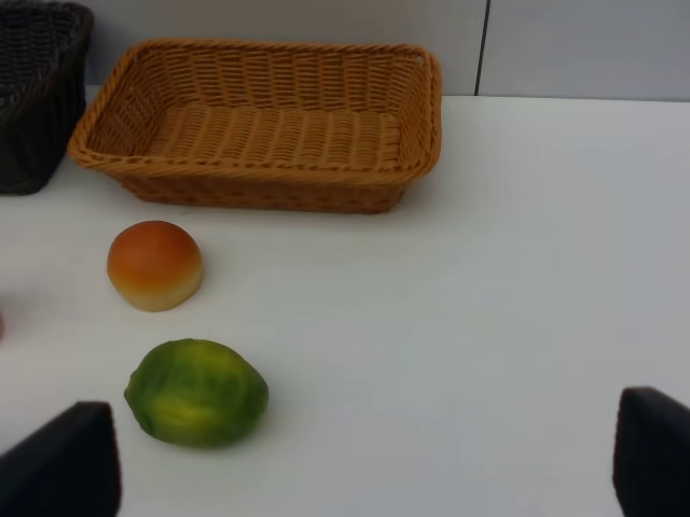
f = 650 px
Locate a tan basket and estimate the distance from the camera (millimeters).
(259, 189), 524 mm
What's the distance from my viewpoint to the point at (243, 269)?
Close to 516 mm.
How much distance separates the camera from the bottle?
No bottle in view, so I can't say.
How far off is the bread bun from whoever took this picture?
The bread bun sits about 461 mm away.
